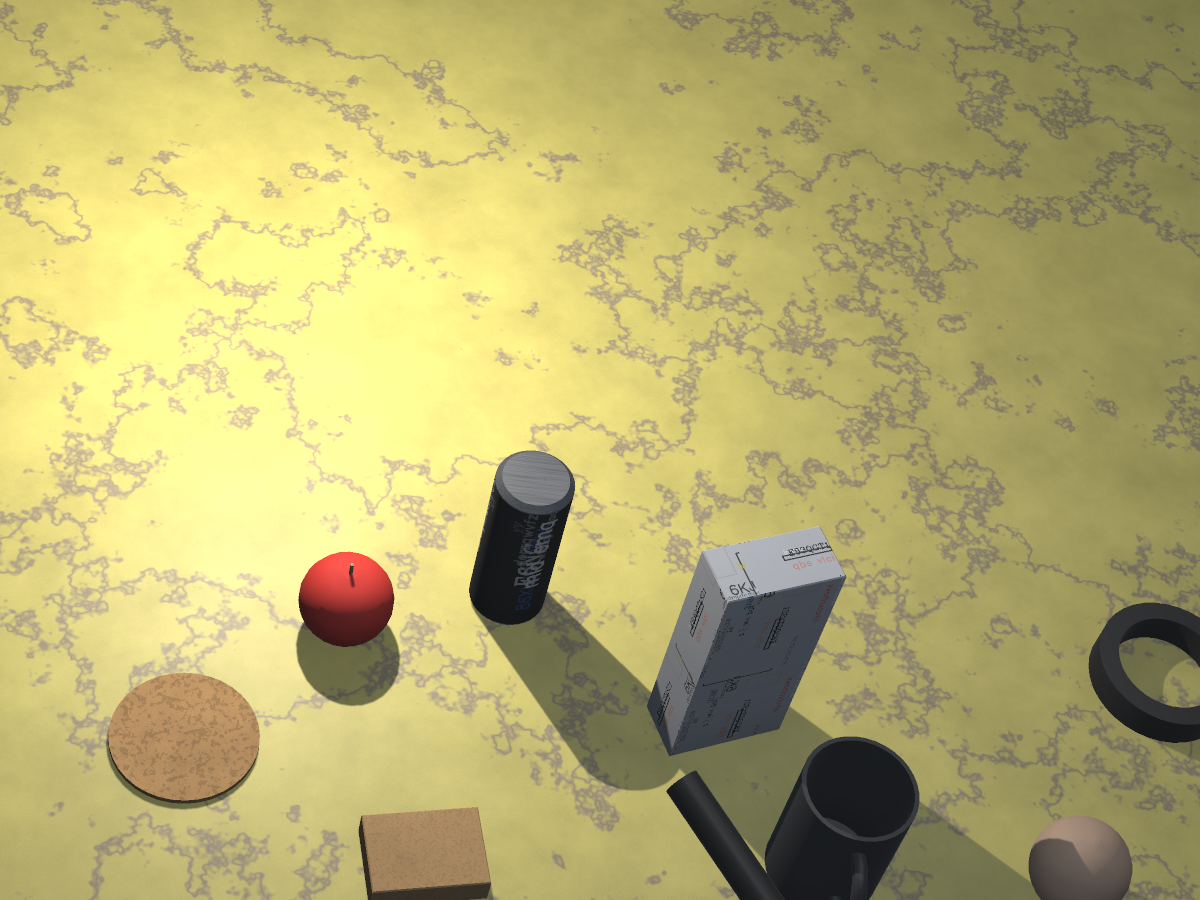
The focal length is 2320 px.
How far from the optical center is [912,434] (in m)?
1.781

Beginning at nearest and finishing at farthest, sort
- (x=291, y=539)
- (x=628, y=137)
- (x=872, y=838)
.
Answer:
(x=872, y=838) → (x=291, y=539) → (x=628, y=137)

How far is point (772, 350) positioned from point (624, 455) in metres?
0.171

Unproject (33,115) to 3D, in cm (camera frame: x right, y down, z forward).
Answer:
(-44.7, -26.4, 182.7)

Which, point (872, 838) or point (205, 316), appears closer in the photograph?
point (872, 838)

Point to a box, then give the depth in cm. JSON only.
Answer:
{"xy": [424, 855], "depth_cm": 145.2}

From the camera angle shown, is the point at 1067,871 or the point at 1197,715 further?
the point at 1197,715

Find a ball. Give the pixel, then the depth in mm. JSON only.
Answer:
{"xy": [1080, 861], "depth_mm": 1488}

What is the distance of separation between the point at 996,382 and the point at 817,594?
44.2 cm

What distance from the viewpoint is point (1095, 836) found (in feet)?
4.909

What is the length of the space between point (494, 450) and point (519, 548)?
182 millimetres

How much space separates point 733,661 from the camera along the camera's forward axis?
4.863 ft

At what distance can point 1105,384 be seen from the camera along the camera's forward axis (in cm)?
185.3

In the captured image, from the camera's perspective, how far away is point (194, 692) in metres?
1.516

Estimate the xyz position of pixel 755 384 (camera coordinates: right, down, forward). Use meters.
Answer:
(0.120, -0.050, 1.784)

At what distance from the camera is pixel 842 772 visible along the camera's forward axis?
59.02 inches

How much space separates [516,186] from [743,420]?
0.933 ft

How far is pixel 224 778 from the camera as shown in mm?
1480

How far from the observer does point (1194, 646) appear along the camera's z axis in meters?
1.684
